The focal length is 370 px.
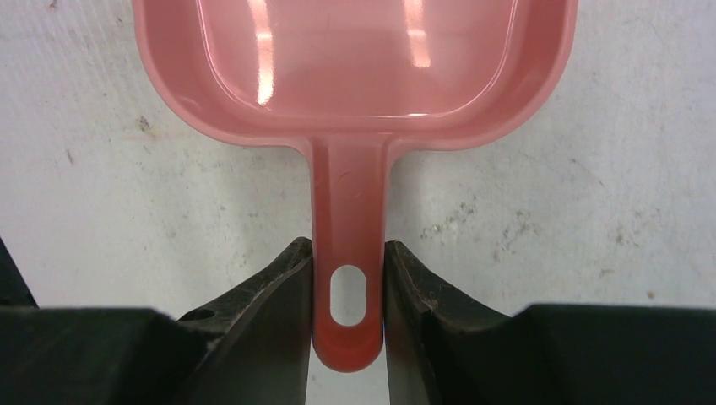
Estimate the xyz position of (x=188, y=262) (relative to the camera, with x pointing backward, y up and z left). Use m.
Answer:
(-0.193, -0.032, 0.088)

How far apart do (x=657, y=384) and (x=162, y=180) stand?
0.189 metres

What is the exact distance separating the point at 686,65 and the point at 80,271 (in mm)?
304

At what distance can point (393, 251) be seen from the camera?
0.408 feet

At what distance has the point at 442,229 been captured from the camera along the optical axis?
0.180m

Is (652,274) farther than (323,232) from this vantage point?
Yes

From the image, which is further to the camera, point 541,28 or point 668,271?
point 668,271

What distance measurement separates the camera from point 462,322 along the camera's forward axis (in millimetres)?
65

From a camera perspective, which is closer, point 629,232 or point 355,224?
point 355,224

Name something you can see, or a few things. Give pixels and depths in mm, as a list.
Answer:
- pink dustpan (355,59): 145 mm

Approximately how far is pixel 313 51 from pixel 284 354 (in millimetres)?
112

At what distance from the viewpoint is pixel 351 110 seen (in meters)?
0.149

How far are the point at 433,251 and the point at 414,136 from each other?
3.08 inches

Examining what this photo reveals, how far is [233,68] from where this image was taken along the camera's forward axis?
14.5cm

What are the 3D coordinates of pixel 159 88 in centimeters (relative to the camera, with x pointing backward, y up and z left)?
(-11.8, 3.7, 6.3)

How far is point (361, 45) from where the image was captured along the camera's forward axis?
0.472 feet

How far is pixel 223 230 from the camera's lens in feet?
0.607

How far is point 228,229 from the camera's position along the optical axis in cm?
18.4
